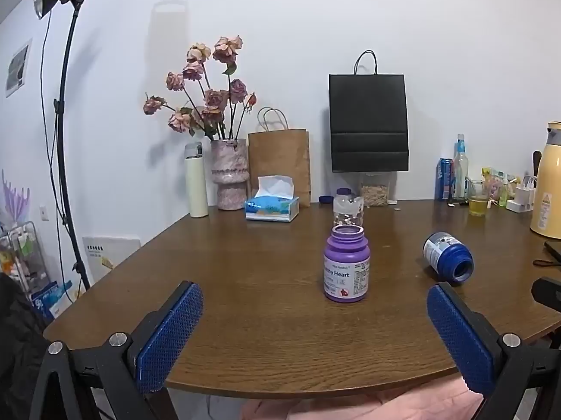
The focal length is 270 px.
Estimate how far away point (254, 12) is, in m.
0.807
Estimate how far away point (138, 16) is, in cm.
76.2
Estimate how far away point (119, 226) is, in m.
0.983
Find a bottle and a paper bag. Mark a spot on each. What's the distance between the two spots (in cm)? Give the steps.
Bottle: at (461, 162), depth ≈ 92.1 cm
Paper bag: at (276, 152), depth ≈ 88.3 cm
Gap across the image ≈ 70.3 cm
Depth gap = 92.1 − 88.3 = 3.8 cm
Distance = √(gap across the image² + depth gap²) = √(70.3² + 3.8²) = 70.4 cm
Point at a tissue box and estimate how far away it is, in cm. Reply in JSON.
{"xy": [269, 209], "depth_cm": 72.4}
